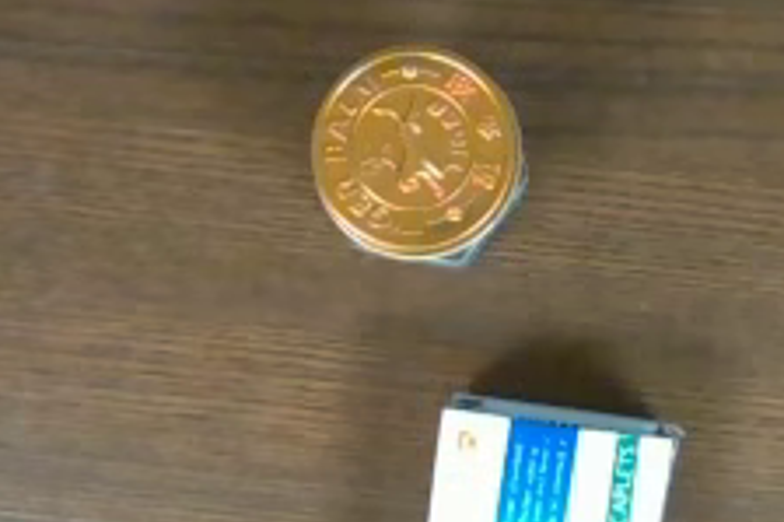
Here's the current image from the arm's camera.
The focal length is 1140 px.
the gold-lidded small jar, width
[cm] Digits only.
4
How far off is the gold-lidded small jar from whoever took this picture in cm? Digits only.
21
